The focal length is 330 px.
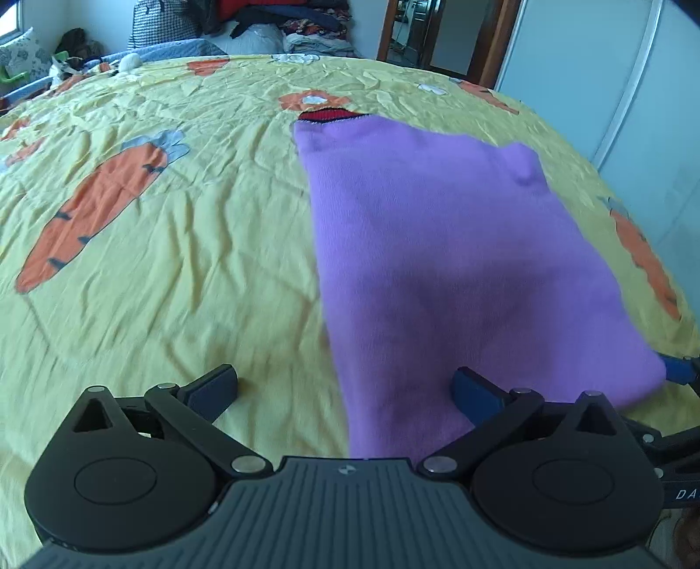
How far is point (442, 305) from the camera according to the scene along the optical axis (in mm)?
162

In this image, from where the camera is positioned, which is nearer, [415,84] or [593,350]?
[593,350]

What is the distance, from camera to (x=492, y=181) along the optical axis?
0.247 m

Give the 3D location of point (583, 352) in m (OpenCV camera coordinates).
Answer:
(0.147, 0.036, 0.161)

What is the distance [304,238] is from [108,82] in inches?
26.54

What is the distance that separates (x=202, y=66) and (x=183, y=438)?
0.698 metres

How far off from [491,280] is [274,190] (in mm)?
167

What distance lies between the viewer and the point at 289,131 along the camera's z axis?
1.012ft

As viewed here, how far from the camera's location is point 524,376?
151 mm

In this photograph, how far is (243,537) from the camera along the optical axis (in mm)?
40

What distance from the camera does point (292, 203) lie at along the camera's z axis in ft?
0.750

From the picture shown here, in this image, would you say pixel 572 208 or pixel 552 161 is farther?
pixel 552 161

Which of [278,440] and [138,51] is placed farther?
[138,51]

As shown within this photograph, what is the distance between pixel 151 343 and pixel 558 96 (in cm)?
124.4

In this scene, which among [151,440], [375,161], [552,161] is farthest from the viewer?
[552,161]

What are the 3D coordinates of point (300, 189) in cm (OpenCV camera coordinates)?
(-3.5, -8.1, 24.1)

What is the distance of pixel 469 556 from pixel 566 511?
0.071 feet

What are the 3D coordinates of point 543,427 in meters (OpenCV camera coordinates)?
(0.059, 0.040, 0.078)

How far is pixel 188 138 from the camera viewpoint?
0.928 ft

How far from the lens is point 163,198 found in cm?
22.0

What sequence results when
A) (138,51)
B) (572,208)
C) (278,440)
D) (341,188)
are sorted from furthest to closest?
(138,51), (572,208), (341,188), (278,440)

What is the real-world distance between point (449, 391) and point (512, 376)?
0.040 m

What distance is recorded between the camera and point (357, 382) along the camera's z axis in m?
0.139
